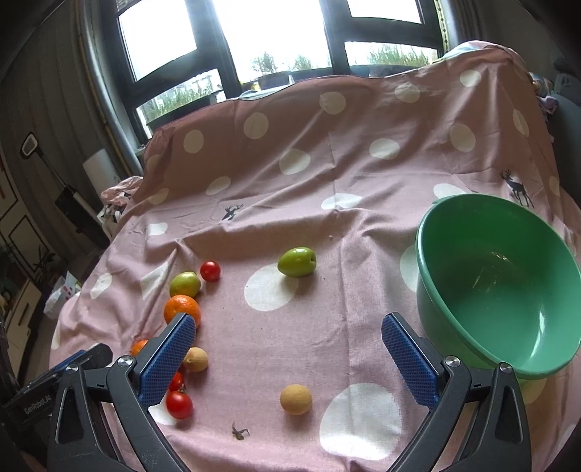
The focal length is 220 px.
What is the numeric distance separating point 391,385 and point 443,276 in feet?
0.46

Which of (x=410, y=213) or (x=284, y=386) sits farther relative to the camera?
(x=410, y=213)

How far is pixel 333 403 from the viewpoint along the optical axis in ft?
0.49

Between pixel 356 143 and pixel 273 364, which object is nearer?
pixel 273 364

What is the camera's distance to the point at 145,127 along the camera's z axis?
3.430ft

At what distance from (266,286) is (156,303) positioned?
15.3cm

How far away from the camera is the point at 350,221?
280 mm

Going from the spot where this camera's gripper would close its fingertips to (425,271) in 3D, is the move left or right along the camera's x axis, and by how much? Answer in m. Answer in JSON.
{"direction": "right", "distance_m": 0.092}

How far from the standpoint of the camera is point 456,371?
0.06 metres

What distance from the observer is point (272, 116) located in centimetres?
48.7

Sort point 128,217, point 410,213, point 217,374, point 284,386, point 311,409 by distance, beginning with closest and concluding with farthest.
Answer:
point 311,409, point 284,386, point 217,374, point 410,213, point 128,217

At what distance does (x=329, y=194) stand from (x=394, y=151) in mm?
188

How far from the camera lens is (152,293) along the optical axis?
0.26 metres

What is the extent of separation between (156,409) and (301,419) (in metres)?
0.16

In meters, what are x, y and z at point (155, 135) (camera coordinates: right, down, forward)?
(-0.406, -0.345, 0.525)

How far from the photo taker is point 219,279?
0.968ft

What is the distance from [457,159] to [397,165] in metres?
0.15

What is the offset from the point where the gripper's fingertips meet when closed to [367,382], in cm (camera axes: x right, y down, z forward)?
(5.8, 6.5, 1.2)

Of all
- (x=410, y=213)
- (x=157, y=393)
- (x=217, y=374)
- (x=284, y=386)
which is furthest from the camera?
(x=410, y=213)

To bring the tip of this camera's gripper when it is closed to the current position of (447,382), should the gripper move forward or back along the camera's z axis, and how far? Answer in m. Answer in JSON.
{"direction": "back", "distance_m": 0.075}

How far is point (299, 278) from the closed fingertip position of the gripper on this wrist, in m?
0.14

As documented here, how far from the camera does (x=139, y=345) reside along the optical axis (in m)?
0.19

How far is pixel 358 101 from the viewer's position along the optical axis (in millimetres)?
445

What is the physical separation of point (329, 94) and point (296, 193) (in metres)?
0.31

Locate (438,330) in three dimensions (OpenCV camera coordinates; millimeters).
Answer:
(103, 56, 123)

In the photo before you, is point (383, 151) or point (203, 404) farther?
point (383, 151)

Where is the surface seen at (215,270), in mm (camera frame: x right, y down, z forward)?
(-99, 29, 287)
